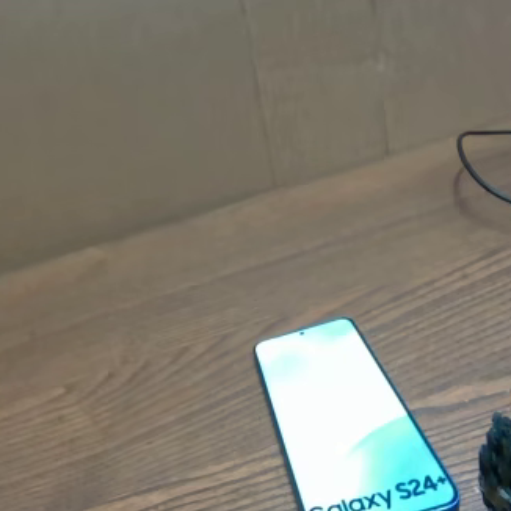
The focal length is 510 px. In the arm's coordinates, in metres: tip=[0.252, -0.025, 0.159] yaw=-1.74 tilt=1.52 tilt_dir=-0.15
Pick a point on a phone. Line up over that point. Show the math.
Phone: at (373, 485)
Going straight down, the gripper lands: below the picture
Offset right in the picture ≈ 0.047 m
Offset up in the picture ≈ 0.103 m
Picture right, in the arm's axes = (cos(yaw), sin(yaw)) = (cos(-1.74), sin(-1.74)) = (-0.168, -0.986)
Picture up, in the arm's axes = (-sin(yaw), cos(yaw)) = (0.986, -0.168)
Move = offset right × picture right + offset up × picture up = 0.047 × (-0.168, -0.986) + 0.103 × (0.986, -0.168) = (0.094, -0.064) m
Target = tip + move = (0.252, -0.025) + (0.094, -0.064) = (0.346, -0.089) m
Distance to move = √(0.094² + (-0.064)²) = 0.114 m
Lined up to begin with (within 0.02 m)? 0.114 ≥ 0.02, so no
